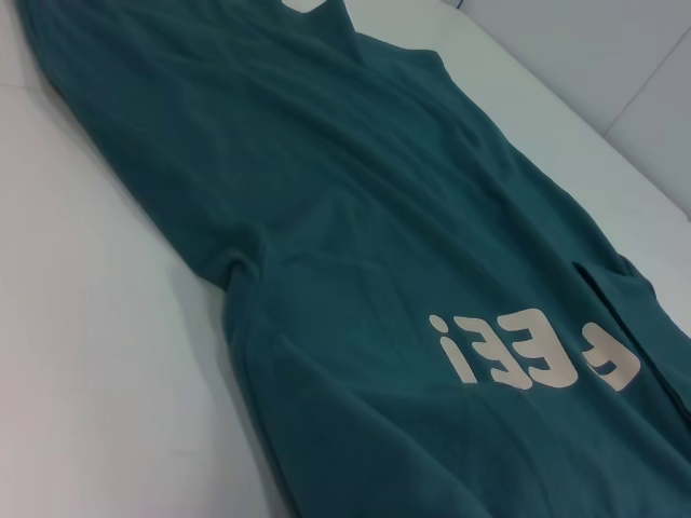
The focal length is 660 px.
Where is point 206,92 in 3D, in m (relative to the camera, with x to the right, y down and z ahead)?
(-0.089, -0.116, 0.447)

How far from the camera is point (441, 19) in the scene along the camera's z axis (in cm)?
104.5

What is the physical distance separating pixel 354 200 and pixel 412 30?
54.8 cm

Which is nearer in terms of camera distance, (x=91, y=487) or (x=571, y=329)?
(x=91, y=487)

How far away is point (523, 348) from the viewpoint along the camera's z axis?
396mm

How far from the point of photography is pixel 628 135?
0.976 metres

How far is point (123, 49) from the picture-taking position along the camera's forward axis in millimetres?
435

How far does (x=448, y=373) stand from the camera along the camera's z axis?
0.339m

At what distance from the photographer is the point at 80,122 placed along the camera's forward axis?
1.170ft

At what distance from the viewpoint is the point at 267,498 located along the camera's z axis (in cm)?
23.6

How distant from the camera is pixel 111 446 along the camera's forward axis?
0.222 m

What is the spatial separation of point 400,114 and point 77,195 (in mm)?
361

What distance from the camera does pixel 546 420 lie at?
0.297 metres

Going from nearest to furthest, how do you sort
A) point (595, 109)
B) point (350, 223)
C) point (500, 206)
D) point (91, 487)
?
point (91, 487) → point (350, 223) → point (500, 206) → point (595, 109)

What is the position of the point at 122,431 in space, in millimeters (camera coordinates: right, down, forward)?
(-74, 58, 228)

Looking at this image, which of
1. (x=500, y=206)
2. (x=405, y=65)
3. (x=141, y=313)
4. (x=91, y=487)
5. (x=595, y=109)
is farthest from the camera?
(x=595, y=109)

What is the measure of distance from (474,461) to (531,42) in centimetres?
98.0

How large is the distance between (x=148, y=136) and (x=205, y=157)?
0.114 ft

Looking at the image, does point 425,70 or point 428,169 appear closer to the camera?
point 428,169

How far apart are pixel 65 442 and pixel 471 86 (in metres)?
0.726

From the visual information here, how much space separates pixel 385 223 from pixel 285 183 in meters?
0.072

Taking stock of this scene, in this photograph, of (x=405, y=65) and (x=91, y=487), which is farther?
(x=405, y=65)

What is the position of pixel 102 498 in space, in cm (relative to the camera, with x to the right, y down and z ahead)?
(-7.4, 7.3, 20.7)
